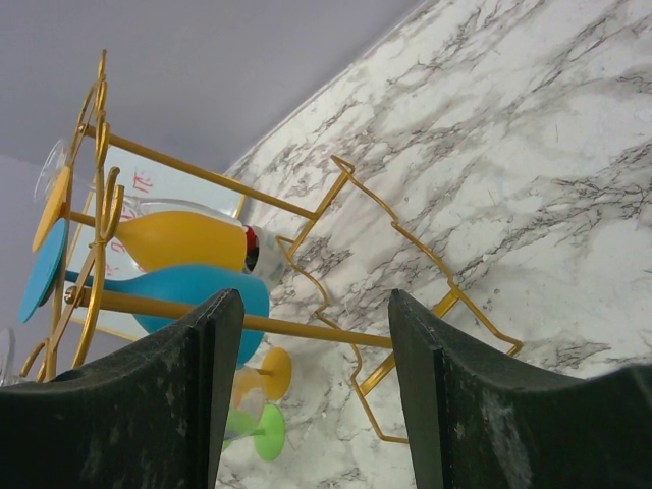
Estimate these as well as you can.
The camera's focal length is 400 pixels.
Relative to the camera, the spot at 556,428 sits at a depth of 4 cm.
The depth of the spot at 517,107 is 42 cm.
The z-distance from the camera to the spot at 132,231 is 37 cm.
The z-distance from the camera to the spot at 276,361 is 60 cm.
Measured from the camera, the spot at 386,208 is 51 cm away.
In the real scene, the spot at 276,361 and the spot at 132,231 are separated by 31 cm, point to point.
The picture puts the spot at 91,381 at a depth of 7 cm.
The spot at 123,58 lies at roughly 64 cm from the camera.
